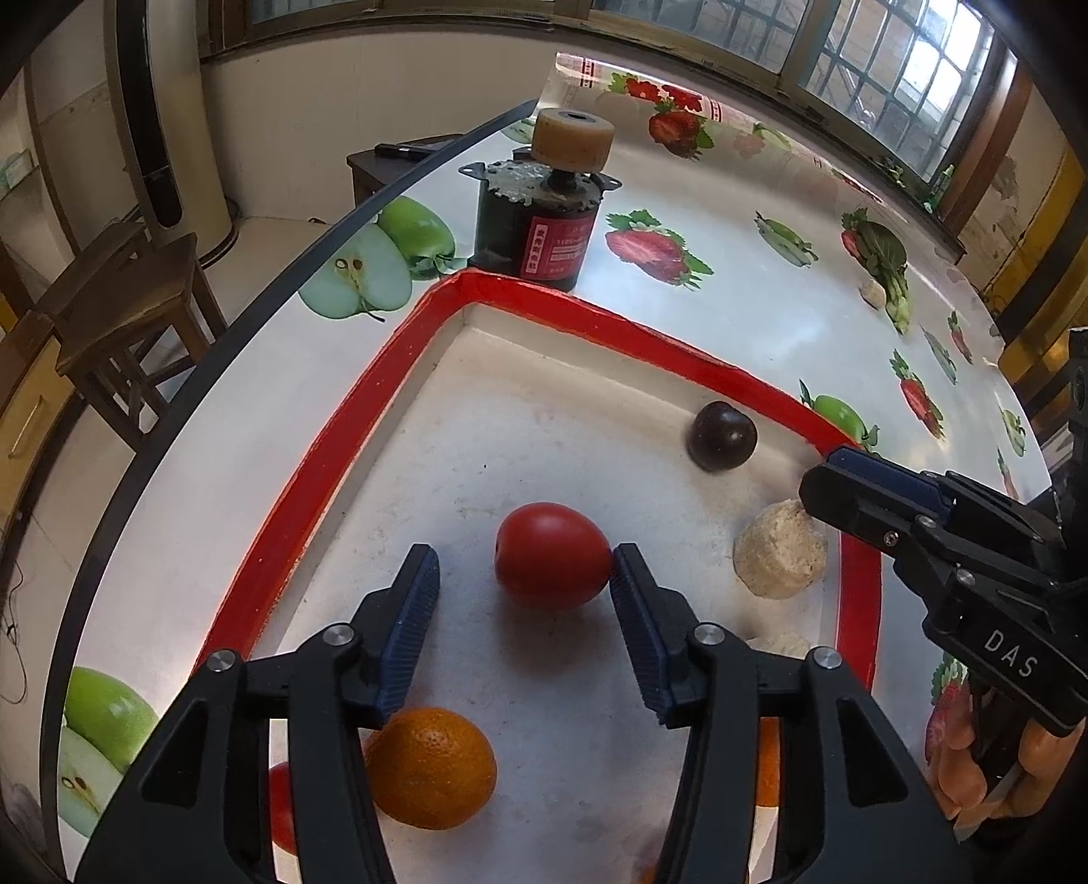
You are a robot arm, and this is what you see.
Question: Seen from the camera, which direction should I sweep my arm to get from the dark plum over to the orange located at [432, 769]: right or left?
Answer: left

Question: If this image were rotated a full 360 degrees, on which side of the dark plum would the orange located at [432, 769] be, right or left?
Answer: left

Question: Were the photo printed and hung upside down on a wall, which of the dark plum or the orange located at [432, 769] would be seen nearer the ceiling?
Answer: the orange

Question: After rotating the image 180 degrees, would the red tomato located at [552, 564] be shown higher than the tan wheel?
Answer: yes

